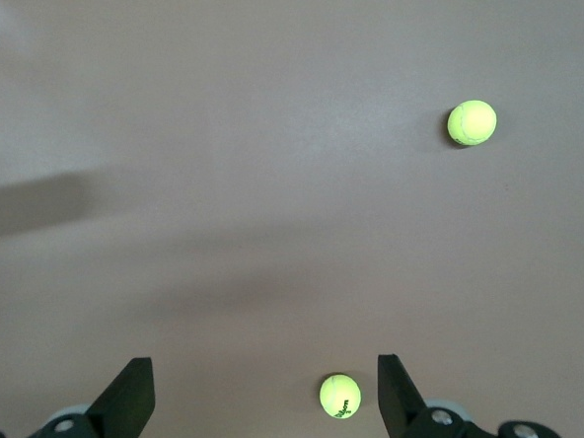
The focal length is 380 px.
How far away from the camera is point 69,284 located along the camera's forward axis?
0.66m

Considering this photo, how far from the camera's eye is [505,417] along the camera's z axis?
0.67 meters

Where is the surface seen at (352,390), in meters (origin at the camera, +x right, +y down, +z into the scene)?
(0.100, 0.283, 0.626)

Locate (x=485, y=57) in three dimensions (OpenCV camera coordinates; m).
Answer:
(0.301, -0.251, 0.591)

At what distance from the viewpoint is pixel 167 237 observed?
0.65 metres

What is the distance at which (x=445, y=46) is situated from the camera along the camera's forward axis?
1.940ft

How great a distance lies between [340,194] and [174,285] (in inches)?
12.78

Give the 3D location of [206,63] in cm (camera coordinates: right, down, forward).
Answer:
(-13.5, -24.6, 60.5)

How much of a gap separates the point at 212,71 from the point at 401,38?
0.982 feet

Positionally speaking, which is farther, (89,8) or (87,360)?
(87,360)

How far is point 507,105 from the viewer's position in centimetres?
60.0

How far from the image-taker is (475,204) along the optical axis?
2.043ft

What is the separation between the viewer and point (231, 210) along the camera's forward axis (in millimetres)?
637

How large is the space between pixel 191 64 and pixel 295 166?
0.23 m

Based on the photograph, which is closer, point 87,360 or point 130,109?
point 130,109

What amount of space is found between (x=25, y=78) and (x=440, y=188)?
0.70 metres

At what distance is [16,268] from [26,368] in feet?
0.61

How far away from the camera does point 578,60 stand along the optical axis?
58.7cm

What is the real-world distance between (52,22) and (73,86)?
10.1 centimetres

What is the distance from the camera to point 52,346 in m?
0.68

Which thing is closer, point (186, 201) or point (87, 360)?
point (186, 201)
